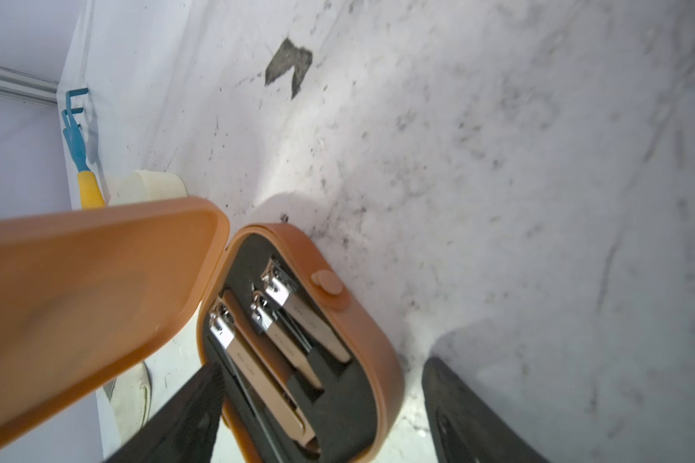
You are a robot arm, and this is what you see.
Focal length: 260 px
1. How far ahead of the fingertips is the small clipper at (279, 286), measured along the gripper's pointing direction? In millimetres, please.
26 mm
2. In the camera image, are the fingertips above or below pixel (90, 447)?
Above
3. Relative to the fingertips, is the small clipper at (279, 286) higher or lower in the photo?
Higher
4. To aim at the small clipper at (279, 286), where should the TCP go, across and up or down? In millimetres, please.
Left: 18 mm; up: 17 mm
